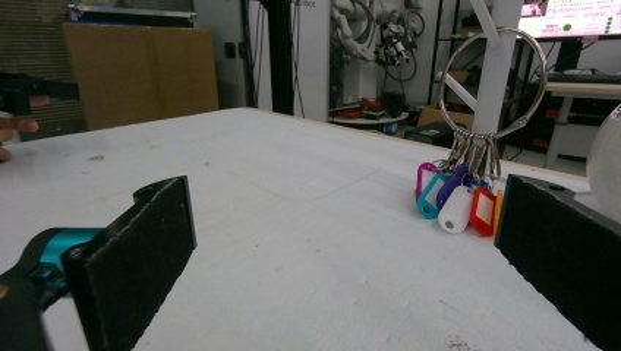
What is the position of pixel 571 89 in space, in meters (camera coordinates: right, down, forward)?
(0.881, -0.287, 1.062)

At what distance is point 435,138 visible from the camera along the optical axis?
163.4 centimetres

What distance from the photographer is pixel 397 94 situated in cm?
334.8

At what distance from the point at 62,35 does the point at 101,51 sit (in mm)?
274

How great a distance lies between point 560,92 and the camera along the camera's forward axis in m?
1.094

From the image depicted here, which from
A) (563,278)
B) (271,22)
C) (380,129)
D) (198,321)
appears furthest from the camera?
(380,129)

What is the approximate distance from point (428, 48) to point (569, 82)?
7.787 ft

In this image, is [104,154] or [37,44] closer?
[104,154]

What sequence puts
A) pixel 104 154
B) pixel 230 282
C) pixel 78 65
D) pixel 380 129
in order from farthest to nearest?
pixel 380 129 → pixel 78 65 → pixel 104 154 → pixel 230 282

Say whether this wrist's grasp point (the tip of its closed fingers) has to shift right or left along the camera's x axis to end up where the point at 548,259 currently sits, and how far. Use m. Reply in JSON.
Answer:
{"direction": "right", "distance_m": 0.048}

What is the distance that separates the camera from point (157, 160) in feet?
1.345

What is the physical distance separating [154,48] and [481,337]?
197.7cm

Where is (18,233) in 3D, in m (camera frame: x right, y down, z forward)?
(-0.232, 0.046, 0.251)

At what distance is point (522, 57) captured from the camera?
2.478 metres

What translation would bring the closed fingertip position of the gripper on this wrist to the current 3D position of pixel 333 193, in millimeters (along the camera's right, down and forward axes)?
(13, 11, 192)

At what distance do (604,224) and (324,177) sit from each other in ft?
0.919

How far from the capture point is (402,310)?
168mm

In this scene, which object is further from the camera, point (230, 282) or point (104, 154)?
point (104, 154)

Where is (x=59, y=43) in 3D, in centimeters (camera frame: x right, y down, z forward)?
(-133.6, -70.4, 168.4)

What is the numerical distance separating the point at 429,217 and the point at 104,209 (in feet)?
0.927

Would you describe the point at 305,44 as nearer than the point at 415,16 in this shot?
Yes

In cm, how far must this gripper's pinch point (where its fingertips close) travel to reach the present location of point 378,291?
9.6

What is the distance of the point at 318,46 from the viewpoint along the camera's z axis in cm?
243.8

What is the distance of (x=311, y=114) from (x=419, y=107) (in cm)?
132.5

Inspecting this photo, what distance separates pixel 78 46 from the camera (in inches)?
61.01

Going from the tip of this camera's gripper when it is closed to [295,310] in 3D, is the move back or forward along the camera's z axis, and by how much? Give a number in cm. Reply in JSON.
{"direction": "forward", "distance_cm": 5.8}

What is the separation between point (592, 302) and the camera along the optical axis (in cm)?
6.5
